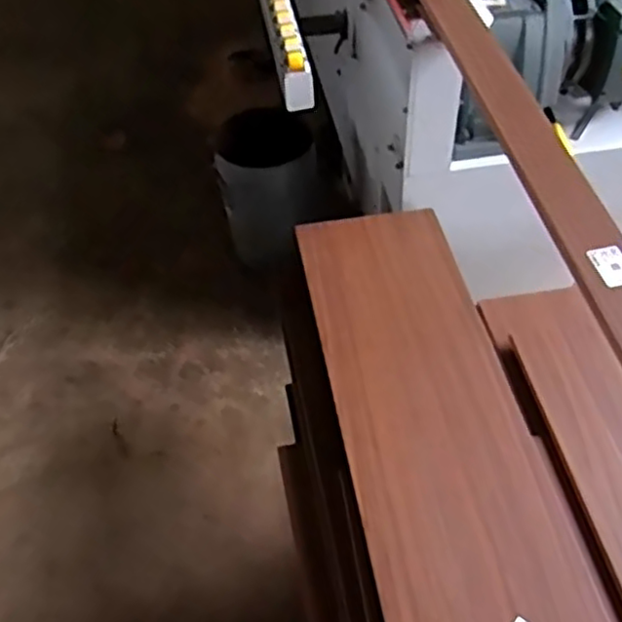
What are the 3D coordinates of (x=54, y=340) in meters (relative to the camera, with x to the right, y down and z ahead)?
(-0.732, 0.087, 1.967)

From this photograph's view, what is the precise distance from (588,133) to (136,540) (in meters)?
1.387

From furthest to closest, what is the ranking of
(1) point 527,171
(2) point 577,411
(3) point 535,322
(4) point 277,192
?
(4) point 277,192 > (3) point 535,322 > (2) point 577,411 > (1) point 527,171

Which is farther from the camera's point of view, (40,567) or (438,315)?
(40,567)

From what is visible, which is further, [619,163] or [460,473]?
[619,163]

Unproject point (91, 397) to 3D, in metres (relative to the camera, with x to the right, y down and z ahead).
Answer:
(-0.588, 0.233, 1.831)

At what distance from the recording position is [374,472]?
1.040 meters

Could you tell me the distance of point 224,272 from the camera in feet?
6.932

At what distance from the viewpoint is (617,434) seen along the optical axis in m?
1.096

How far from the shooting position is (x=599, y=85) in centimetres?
141.9

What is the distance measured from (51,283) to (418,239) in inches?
48.55

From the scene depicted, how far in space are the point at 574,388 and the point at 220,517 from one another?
85.5 cm

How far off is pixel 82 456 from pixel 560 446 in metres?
1.153

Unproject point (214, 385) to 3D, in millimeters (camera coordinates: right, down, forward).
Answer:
(-258, 203, 1830)

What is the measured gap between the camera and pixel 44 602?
1.471 meters

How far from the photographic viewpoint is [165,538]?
1545 mm

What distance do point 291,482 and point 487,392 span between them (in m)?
0.378

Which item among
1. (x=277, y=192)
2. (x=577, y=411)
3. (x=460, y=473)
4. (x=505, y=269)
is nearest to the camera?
(x=460, y=473)

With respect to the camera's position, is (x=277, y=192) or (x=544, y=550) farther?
(x=277, y=192)

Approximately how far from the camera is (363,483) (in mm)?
1034

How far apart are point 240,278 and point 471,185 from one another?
0.848 meters

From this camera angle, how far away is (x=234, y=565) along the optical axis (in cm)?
147.4

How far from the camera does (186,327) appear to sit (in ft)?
6.923
